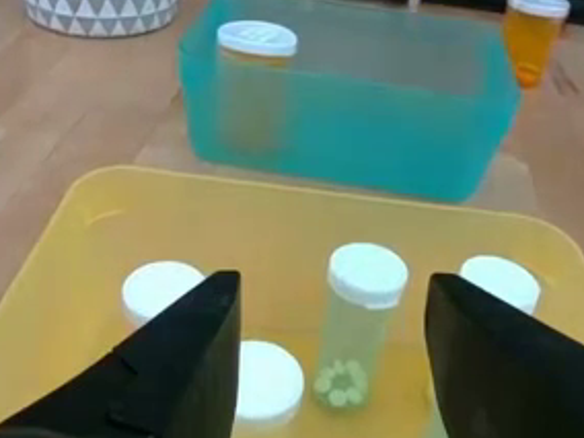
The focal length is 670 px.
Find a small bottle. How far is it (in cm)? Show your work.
Location: (367, 268)
Endpoints: (325, 322), (386, 330)
Size in pixels = √((386 − 325)² + (330 − 322)²) = 62 px
Physical size ≈ 2.1 cm
Depth = focal length × physical size ÷ size in pixels = 670 × 2.1 ÷ 62 = 22.7 cm
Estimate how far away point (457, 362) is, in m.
0.090
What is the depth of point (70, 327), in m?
0.249
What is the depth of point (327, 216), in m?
0.259
